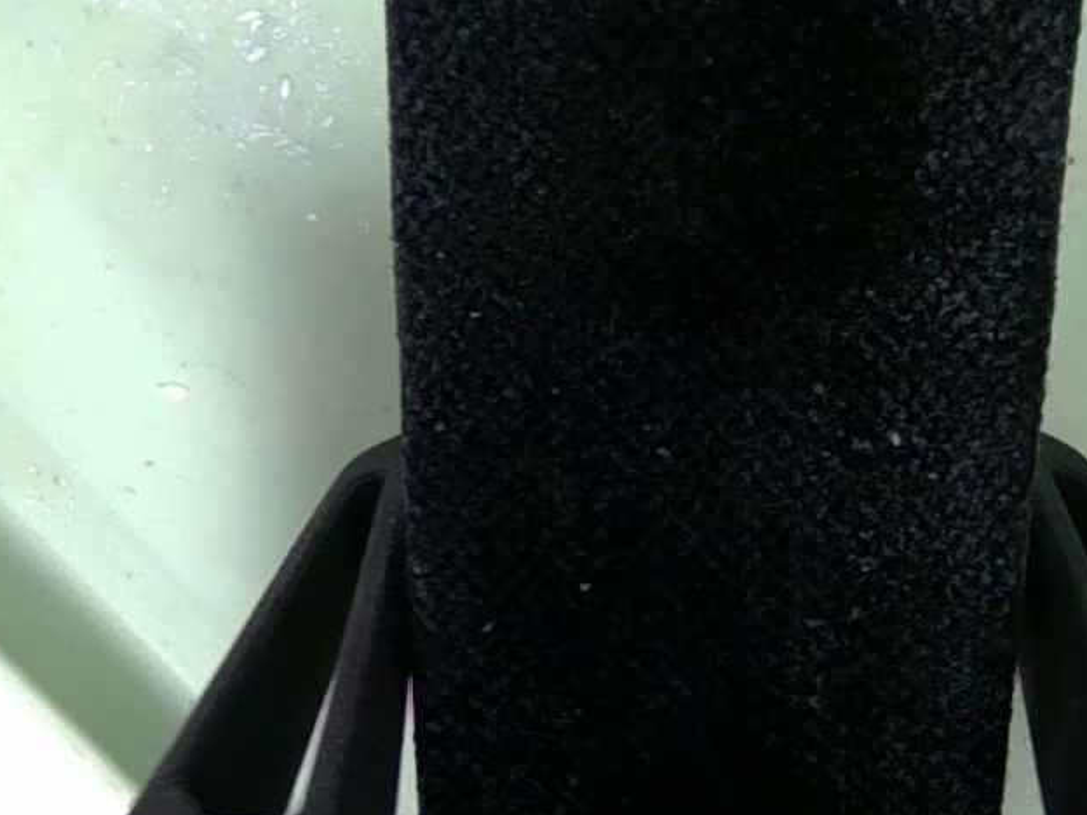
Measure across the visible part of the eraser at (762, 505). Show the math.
Real size ≈ 5.2 cm
Edges: (406, 505), (1030, 505)
Apparent size = 1030 - 406 = 624 px
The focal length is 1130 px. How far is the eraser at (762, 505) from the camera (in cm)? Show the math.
Depth = focal length × real size / apparent size = 1130 × 5.2 / 624 = 9.4 cm
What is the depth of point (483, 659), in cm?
9.7
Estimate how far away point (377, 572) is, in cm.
10.3
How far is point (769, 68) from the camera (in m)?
0.09
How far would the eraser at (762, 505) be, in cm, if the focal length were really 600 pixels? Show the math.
Depth = focal length × real size / apparent size = 600 × 5.2 / 624 = 5.0 cm
